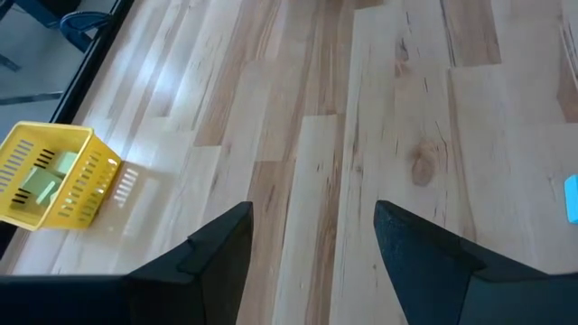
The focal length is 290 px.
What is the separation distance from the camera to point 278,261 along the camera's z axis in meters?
0.245

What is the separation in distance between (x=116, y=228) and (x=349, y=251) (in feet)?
0.833

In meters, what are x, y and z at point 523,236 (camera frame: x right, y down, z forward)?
(0.158, 0.049, 0.197)

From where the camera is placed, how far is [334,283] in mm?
223

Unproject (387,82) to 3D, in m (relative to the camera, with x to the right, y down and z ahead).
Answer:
(0.095, -0.081, 0.286)

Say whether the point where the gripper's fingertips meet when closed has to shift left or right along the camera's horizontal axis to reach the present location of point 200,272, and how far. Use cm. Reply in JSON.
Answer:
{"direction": "left", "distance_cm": 2.8}

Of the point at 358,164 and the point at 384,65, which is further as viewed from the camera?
the point at 384,65

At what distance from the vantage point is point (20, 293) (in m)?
0.035

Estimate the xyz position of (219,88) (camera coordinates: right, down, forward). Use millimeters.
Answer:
(-88, -95, 362)

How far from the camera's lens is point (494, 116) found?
9.36 inches

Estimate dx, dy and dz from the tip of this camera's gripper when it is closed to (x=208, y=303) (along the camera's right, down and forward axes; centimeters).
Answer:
(-2.8, 1.0, -4.8)

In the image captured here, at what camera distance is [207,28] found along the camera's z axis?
0.431m

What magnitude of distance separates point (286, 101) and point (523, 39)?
22.5cm

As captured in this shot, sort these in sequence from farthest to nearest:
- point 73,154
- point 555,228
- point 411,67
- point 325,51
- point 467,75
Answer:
1. point 73,154
2. point 325,51
3. point 411,67
4. point 467,75
5. point 555,228

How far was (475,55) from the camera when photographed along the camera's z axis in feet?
0.878

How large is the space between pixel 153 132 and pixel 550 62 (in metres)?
0.414

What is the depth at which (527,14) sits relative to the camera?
0.268 meters

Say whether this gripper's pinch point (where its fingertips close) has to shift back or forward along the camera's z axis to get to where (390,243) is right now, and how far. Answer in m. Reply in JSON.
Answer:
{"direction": "back", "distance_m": 0.017}

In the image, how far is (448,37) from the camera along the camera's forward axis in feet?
0.937

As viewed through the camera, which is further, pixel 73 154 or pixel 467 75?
pixel 73 154

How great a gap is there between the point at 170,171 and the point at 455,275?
1.044ft

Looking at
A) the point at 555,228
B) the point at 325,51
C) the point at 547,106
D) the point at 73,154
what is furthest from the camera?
the point at 73,154

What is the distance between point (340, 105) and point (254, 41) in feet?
0.550

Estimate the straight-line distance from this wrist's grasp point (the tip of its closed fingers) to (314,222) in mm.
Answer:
143

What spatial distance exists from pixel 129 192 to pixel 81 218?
5.5 centimetres

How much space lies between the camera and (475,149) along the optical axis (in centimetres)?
23.2

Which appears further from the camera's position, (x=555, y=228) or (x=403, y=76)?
(x=403, y=76)
